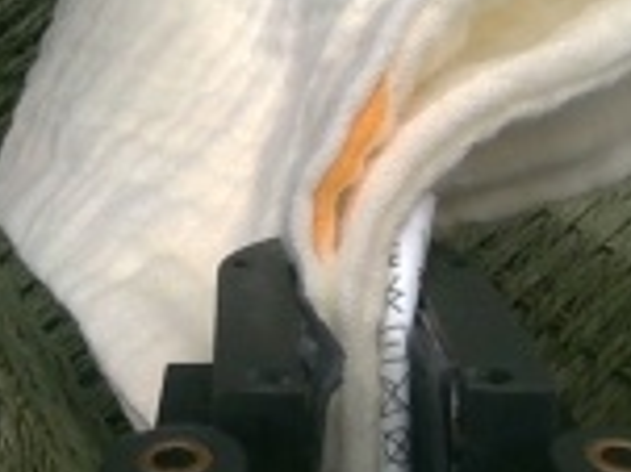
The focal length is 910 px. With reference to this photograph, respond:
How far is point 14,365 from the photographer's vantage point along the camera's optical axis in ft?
0.631

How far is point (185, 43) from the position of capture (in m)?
0.151

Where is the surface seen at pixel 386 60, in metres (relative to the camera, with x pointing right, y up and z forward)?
(0.007, 0.018, 0.097)

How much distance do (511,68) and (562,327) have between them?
0.150m

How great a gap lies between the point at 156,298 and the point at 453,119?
5.2 cm

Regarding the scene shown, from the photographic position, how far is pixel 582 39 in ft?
0.319

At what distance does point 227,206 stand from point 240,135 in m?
0.012

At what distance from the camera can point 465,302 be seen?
0.302 ft

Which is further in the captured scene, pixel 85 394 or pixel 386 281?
pixel 85 394

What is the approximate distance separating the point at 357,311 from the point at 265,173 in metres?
0.037

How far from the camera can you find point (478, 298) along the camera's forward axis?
9.4 cm

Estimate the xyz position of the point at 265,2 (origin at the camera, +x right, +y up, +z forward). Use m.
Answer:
(-0.008, 0.036, 0.141)

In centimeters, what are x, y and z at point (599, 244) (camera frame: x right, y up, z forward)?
(7.5, -0.2, 24.7)

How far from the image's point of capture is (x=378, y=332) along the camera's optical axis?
92 millimetres

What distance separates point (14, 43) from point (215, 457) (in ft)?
0.847

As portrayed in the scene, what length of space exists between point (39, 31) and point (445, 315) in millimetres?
251

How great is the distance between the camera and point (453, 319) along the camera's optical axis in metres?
0.088

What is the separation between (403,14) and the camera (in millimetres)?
98

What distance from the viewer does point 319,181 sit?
0.321 ft
